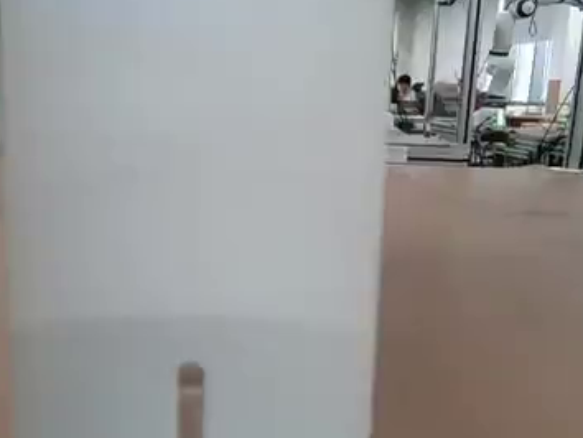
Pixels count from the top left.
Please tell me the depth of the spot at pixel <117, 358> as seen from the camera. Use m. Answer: About 0.093 m.
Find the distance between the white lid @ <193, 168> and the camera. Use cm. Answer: Close to 9.0 cm.
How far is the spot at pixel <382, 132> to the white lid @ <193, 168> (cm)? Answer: I'd say 3.6 cm.
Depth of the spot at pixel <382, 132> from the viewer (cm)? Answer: The camera is 11.0 cm from the spot at pixel <382, 132>.
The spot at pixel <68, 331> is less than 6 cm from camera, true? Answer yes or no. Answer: no
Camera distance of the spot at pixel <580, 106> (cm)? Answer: 142.6 cm, roughly.
